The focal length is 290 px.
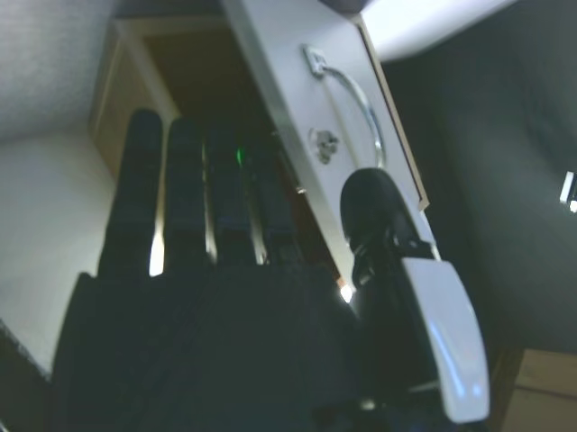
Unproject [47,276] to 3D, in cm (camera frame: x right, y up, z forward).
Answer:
(-25.1, -4.6, 28.5)

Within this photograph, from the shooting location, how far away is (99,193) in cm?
33.0

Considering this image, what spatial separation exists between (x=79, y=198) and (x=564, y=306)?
119.4cm

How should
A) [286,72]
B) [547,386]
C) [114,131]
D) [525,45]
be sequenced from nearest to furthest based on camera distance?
[286,72] < [114,131] < [525,45] < [547,386]

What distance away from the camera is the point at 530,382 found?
1943 millimetres

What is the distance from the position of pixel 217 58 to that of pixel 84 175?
0.703 ft

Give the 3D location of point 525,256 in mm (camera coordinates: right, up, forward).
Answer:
(694, -70, 819)

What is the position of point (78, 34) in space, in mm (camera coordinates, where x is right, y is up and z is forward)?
(-141, 132, 181)

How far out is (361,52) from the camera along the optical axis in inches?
13.12

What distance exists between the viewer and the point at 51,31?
16.5 centimetres

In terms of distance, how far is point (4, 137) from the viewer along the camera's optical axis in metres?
0.260

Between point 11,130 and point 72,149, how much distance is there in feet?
0.213

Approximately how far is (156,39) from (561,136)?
892 mm

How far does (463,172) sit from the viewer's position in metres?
0.824

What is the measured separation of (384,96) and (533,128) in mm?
584

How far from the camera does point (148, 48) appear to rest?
193 millimetres

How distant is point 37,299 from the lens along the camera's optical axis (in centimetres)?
27.8

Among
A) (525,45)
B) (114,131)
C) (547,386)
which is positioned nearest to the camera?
(114,131)

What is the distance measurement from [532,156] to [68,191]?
3.185 ft

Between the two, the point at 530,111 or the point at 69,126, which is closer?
the point at 69,126

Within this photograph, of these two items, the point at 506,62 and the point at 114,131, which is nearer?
the point at 114,131

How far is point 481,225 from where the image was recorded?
855mm

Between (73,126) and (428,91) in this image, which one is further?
(428,91)
